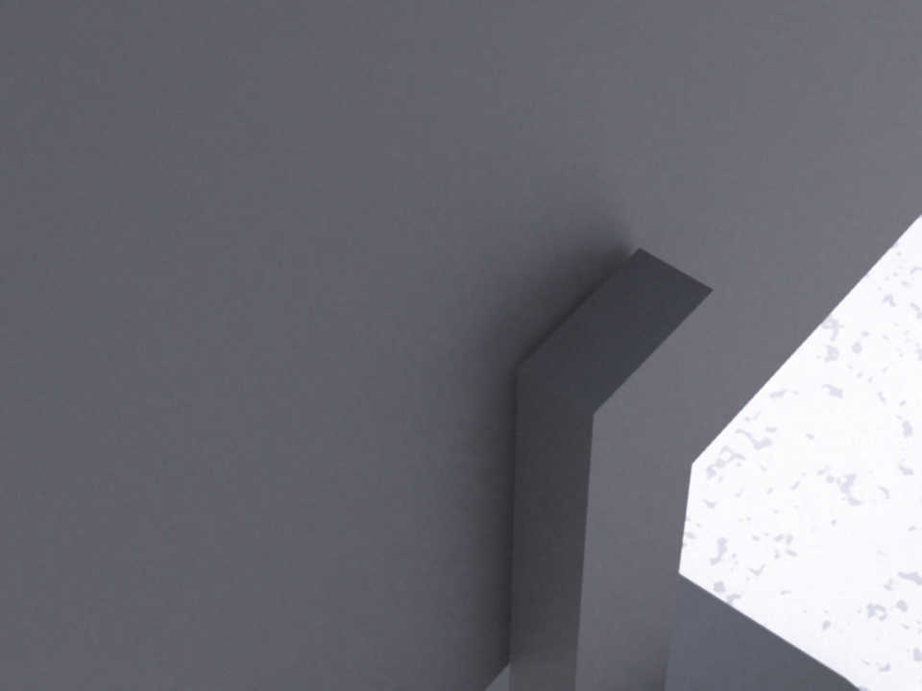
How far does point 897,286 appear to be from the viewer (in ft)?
3.363

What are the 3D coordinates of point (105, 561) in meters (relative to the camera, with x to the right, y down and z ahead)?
(-0.076, 0.046, 0.508)

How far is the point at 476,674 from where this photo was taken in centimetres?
73.1

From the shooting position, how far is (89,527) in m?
0.496

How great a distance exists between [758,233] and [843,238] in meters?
0.082

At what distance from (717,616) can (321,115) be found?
460 mm

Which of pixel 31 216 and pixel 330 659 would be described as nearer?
pixel 31 216

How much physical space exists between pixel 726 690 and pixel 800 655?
32 millimetres

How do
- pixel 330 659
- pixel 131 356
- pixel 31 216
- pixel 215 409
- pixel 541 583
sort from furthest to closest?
pixel 541 583 → pixel 330 659 → pixel 215 409 → pixel 131 356 → pixel 31 216

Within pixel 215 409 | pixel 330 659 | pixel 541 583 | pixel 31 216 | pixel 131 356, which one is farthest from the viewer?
pixel 541 583

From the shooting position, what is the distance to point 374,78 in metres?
0.499

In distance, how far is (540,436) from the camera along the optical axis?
64.9 centimetres

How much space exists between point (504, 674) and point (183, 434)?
401 mm

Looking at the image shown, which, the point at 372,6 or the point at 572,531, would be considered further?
the point at 572,531

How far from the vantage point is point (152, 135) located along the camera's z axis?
0.443m

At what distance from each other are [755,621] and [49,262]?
0.519m

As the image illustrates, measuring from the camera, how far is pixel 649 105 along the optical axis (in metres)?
0.623

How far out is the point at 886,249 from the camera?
0.860m

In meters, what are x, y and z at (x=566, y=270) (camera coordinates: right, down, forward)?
(0.028, -0.020, 0.632)

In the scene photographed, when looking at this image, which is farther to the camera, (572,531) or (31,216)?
(572,531)

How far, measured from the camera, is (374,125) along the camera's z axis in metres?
0.509

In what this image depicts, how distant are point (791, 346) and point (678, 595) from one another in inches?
5.18

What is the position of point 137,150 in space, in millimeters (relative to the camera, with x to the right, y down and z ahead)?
(-60, -36, 441)
